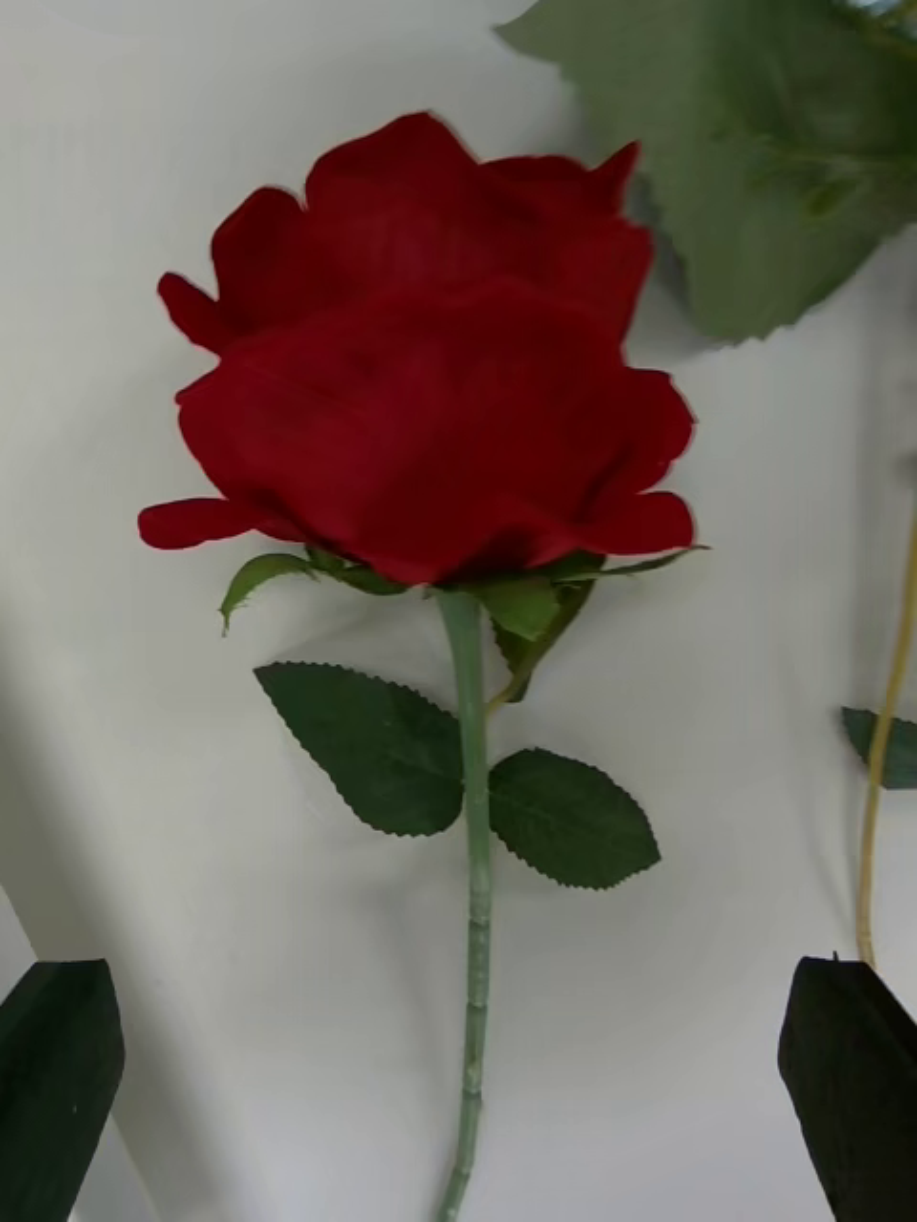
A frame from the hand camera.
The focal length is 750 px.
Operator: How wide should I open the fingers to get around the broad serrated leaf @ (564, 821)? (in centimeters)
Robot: 3.0 centimeters.
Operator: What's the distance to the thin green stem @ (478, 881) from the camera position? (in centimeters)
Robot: 17.8 centimeters.
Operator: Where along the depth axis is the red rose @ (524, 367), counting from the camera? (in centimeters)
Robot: 10.0 centimeters.
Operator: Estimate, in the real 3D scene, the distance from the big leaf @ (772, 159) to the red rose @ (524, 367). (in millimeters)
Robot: 101 millimeters.
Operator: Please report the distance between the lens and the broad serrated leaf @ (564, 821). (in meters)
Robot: 0.190 meters.
